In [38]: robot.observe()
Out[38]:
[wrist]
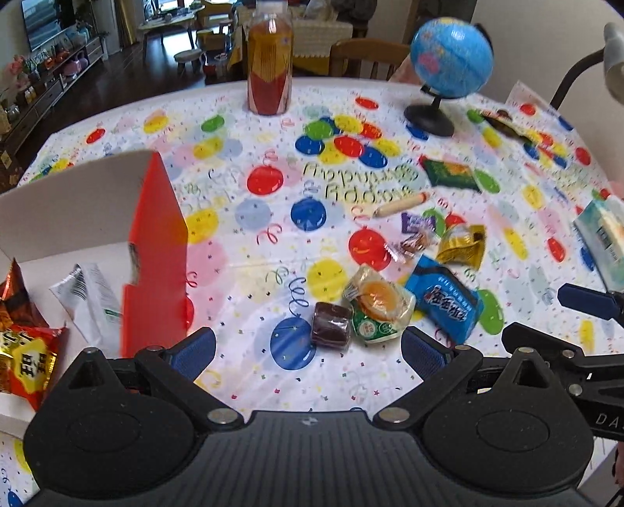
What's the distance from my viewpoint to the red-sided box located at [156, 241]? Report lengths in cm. About 18.7 cm.
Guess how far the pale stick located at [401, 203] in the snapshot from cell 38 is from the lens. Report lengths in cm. Roughly 31.8 cm.
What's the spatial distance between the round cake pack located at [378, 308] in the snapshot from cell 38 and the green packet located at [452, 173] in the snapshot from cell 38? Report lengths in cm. 25.0 cm or so.
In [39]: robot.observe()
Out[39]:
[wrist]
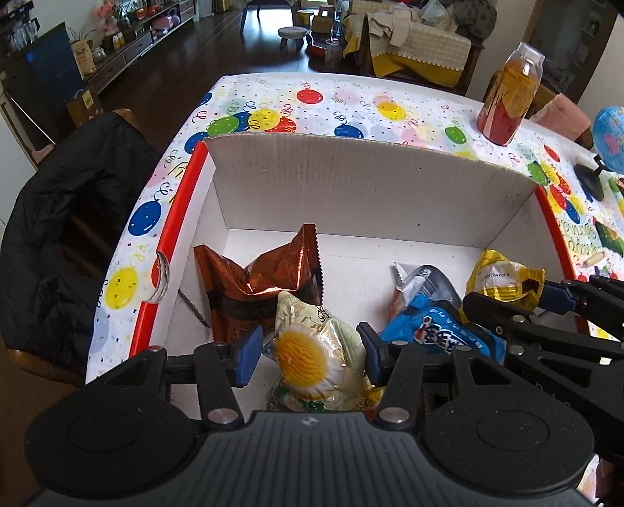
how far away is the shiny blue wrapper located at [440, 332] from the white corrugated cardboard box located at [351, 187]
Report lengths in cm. Roughly 12.5 cm in a straight line.
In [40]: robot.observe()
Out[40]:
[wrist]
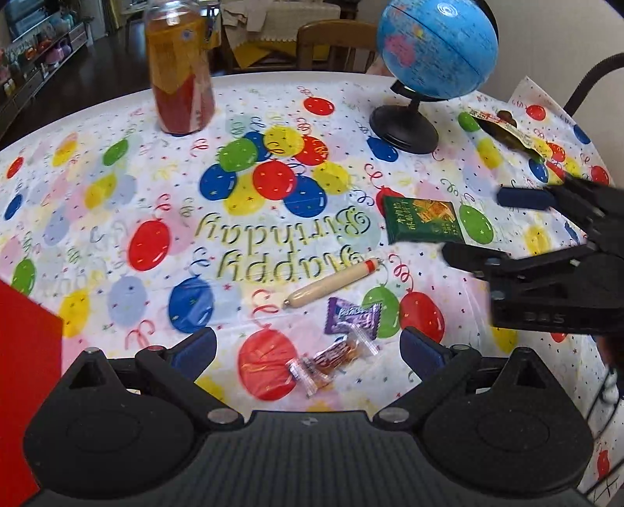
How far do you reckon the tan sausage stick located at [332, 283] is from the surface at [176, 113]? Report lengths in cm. They're about 25.1 cm apart.
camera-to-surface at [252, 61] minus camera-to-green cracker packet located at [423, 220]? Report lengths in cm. About 125.2 cm further away.
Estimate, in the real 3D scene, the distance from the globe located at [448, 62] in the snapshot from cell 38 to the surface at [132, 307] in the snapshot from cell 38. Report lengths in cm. ~45.6 cm
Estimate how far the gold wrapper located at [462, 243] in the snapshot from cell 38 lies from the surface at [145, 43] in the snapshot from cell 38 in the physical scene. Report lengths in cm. Best guess: 359.8 cm.
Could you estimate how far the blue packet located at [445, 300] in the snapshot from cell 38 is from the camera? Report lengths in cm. Somewhere near 22.9 cm.
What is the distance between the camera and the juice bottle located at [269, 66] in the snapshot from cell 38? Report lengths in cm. 34.3 cm, roughly.
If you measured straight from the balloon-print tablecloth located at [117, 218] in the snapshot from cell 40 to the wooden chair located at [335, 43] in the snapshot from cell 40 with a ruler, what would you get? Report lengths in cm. I'd say 65.3 cm.
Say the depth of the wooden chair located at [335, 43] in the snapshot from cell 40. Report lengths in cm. It's 57.7 cm away.
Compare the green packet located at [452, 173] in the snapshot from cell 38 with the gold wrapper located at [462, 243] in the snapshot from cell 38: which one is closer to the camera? Going with the gold wrapper.
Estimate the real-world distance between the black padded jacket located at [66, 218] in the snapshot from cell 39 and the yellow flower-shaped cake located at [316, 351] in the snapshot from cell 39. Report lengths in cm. Close to 41.6 cm.
